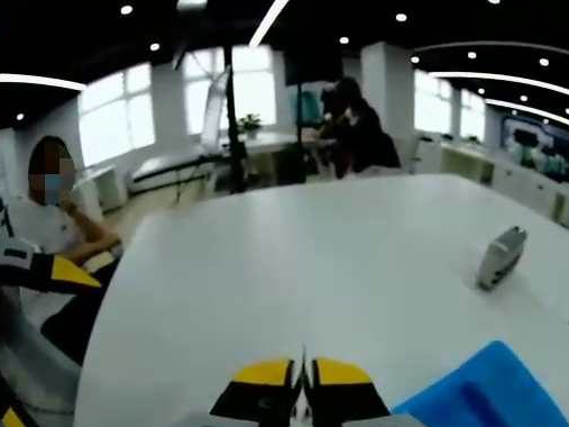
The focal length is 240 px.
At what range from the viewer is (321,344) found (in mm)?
192

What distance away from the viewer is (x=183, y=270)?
0.317 metres

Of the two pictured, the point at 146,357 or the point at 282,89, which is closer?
the point at 146,357

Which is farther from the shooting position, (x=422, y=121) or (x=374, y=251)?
(x=422, y=121)

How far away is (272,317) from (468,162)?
3.370m

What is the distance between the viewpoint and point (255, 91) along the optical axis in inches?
146.14

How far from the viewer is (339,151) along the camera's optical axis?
2245 mm

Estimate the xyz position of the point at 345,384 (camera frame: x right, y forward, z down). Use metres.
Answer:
(0.022, 0.069, 0.063)

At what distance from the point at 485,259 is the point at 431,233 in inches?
6.01

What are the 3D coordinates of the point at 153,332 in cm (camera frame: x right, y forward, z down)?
(-14.8, 20.8, 12.4)

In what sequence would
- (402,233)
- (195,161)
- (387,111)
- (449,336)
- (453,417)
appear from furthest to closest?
(387,111) > (195,161) > (402,233) > (449,336) > (453,417)

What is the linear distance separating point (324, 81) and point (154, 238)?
5.095ft

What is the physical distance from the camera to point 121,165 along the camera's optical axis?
3.580 m

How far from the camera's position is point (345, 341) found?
193mm

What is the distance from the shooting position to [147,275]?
306 mm

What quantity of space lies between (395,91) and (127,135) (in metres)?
4.623

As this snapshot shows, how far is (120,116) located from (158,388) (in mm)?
4685

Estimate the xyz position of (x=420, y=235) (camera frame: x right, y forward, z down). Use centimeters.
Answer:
(23.9, 36.8, 3.4)

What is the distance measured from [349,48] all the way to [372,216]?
4.591m

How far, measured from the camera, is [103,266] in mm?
630

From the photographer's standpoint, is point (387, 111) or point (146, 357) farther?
point (387, 111)

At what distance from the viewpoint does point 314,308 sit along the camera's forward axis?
0.778 feet

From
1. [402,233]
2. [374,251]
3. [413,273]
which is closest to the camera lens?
[413,273]
